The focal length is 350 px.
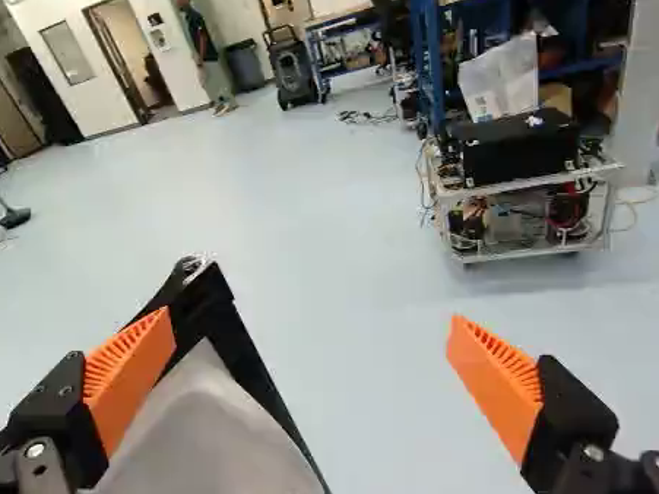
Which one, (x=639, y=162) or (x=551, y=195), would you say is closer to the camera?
(x=551, y=195)

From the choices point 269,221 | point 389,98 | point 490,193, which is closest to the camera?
point 490,193

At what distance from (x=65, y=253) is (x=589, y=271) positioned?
10.075ft

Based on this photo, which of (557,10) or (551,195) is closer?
(551,195)

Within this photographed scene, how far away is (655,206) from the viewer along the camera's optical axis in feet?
4.648

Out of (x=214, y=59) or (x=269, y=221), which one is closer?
(x=269, y=221)

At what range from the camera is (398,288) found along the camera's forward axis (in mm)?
1376

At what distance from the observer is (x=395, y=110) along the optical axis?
3389 millimetres

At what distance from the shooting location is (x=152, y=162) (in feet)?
13.444

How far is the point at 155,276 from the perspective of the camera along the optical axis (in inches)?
74.41

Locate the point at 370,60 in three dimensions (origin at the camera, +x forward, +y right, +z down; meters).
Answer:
(4.308, 0.504, -2.305)

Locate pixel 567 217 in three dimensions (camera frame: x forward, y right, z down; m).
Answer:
(1.181, 0.785, -0.099)

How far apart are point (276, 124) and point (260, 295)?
10.048ft

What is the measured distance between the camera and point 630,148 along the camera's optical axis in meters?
1.491

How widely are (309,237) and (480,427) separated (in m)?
1.179

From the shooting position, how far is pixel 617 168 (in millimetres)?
1042

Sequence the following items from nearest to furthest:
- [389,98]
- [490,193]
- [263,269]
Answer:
[490,193], [263,269], [389,98]

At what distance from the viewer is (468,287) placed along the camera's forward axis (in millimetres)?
1298

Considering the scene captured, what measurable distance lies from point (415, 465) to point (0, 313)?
2.425 metres

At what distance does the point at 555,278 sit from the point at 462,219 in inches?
14.44

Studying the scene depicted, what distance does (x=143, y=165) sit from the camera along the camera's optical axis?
4066mm

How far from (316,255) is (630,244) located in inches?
47.73

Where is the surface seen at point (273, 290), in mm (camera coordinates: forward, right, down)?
(1553, -249, 193)
